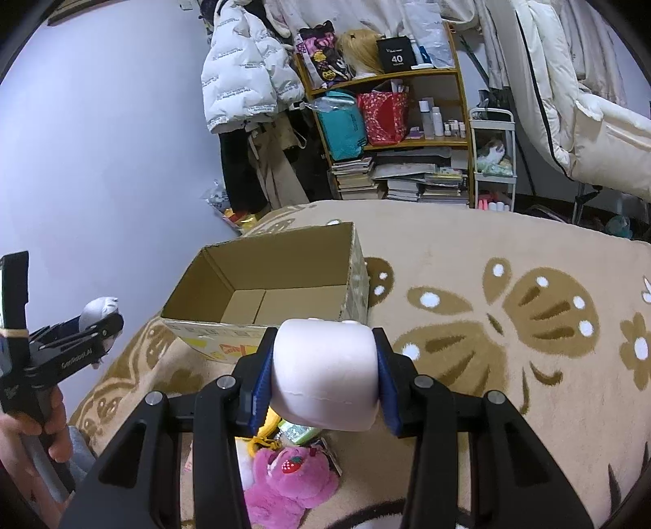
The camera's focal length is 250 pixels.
What depth does the camera see the carpet seen at 468,260 at?
A) 14 inches B) 7 inches C) 52 inches D) 27 inches
=> A
Could you tell me how far apart the pink strawberry plush seen at 289,475 and the surface at 424,160 really are?
A) 93 inches B) 48 inches C) 25 inches
=> B
How far from the camera would you say the pink strawberry plush seen at 289,475 is?
A) 2 inches B) 4 inches C) 6 inches
=> C
Let me know the depth of the pale pink roll cushion seen at 323,373.
A) 5 inches B) 4 inches
=> B
